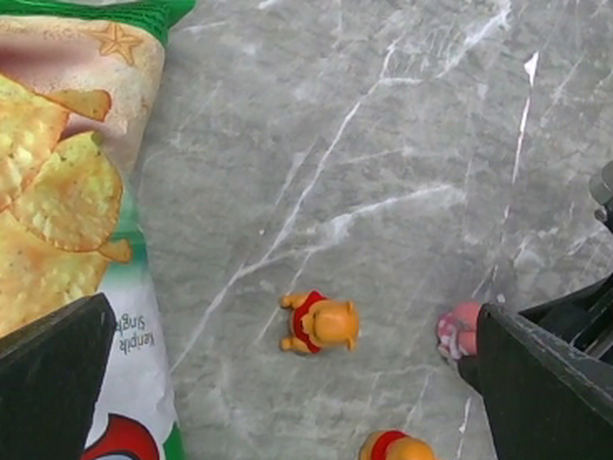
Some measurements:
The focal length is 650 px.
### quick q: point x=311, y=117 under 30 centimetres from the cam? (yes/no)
no

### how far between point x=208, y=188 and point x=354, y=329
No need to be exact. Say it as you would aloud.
eleven centimetres

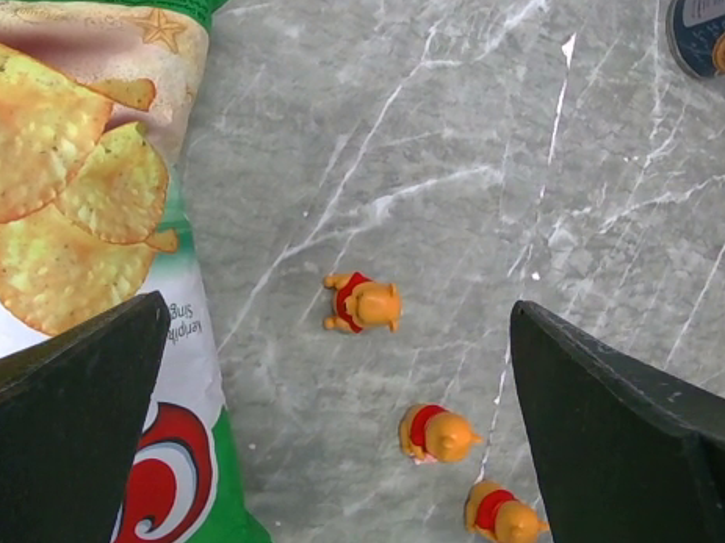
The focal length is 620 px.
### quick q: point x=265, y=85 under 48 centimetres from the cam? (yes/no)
yes

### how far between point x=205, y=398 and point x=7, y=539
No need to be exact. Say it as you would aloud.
sixteen centimetres

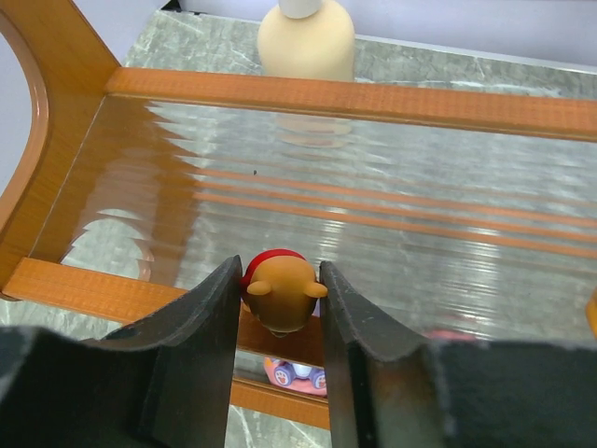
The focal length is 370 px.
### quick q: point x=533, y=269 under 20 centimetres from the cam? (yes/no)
no

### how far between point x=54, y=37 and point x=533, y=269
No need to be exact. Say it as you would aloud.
thirty-six centimetres

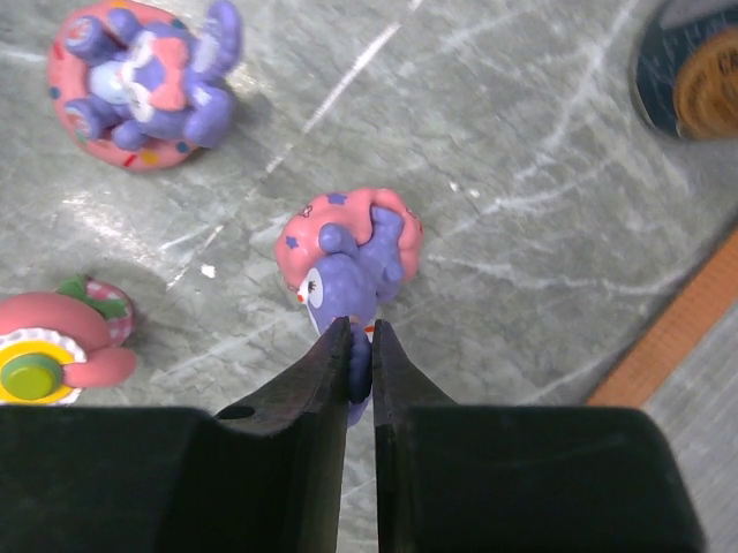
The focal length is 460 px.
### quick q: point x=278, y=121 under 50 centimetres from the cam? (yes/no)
yes

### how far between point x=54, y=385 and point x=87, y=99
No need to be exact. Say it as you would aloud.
ten centimetres

